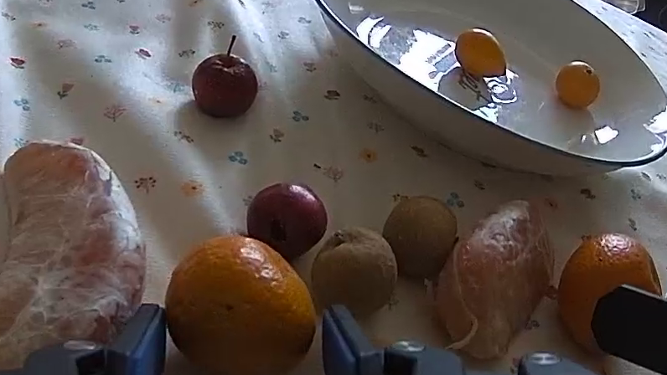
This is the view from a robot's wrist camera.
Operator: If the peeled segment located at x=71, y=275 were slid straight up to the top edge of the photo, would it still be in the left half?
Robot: yes
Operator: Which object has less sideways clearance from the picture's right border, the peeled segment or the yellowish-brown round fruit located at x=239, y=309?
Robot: the yellowish-brown round fruit
